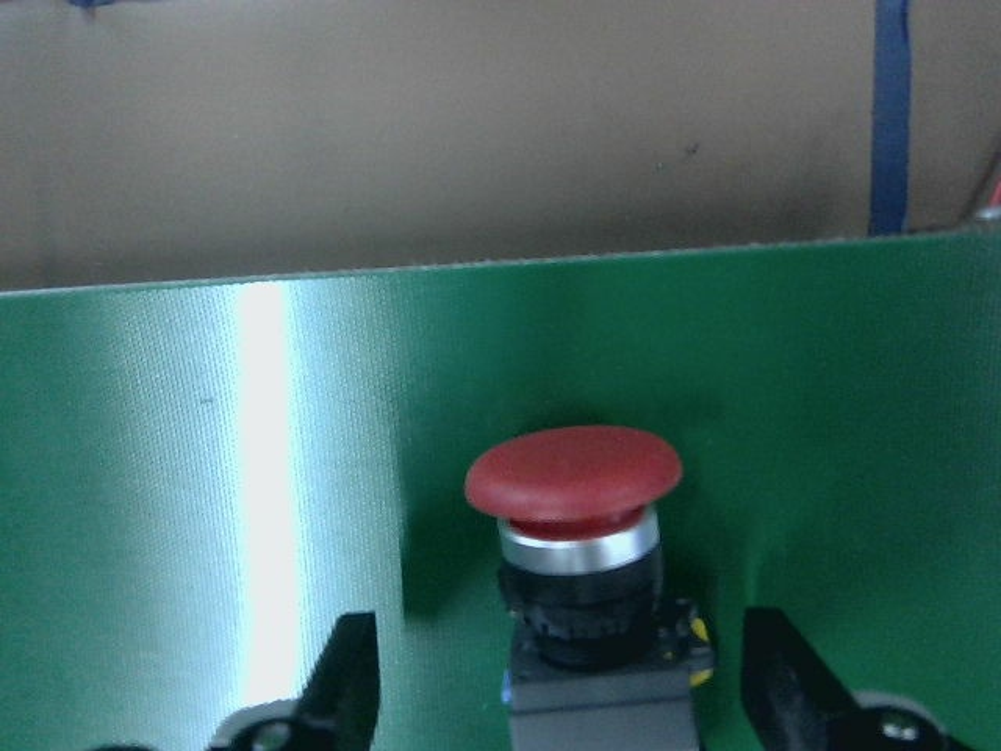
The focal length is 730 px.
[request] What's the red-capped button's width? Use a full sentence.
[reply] The span of the red-capped button from edge to edge is 2.2 cm.
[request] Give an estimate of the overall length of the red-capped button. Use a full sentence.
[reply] In real life, the red-capped button is about 4.0 cm long.
